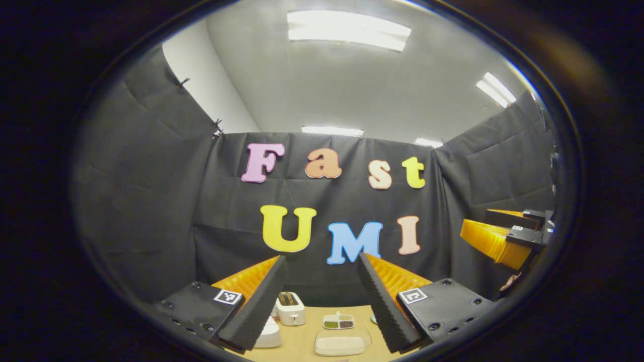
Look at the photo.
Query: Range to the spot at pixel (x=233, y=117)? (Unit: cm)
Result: 223.8
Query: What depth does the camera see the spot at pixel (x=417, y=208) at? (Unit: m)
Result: 1.143
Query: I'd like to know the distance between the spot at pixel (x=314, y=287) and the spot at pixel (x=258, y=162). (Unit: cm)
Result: 116.3
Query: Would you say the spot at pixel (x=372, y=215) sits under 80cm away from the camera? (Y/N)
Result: N
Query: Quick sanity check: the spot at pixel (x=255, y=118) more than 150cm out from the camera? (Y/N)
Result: Y
